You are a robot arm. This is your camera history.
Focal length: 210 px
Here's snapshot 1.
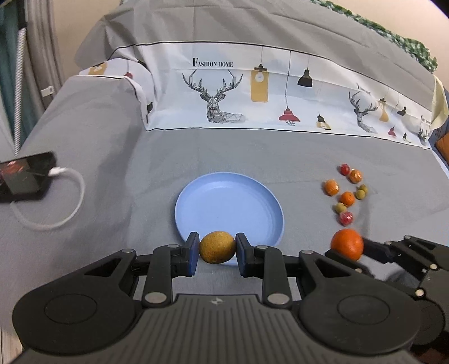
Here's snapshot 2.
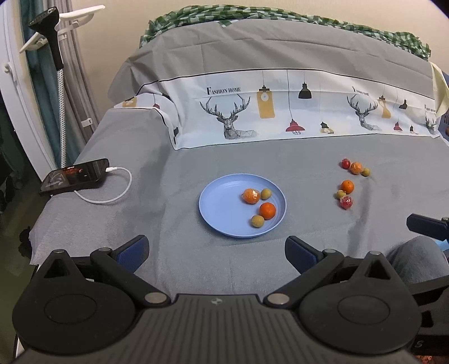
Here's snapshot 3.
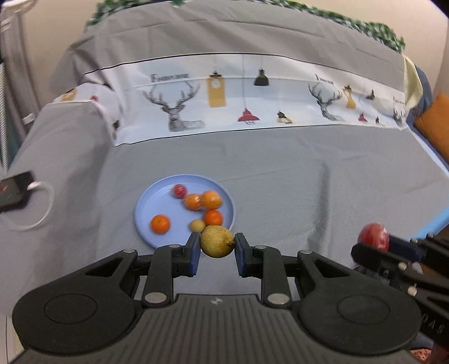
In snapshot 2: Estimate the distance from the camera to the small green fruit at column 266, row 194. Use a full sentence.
The distance from the camera to the small green fruit at column 266, row 194 is 492 mm.
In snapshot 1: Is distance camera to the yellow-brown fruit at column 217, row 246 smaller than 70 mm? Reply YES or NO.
NO
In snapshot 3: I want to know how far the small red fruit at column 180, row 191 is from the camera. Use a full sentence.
The small red fruit at column 180, row 191 lies at roughly 447 mm from the camera.
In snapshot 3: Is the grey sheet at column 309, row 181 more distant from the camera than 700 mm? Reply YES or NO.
NO
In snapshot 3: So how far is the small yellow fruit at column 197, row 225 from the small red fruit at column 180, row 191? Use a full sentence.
The straight-line distance between the small yellow fruit at column 197, row 225 and the small red fruit at column 180, row 191 is 96 mm.
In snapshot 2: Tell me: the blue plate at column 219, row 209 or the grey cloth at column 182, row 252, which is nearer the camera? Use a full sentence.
Between the blue plate at column 219, row 209 and the grey cloth at column 182, row 252, the lens is nearest to the grey cloth.
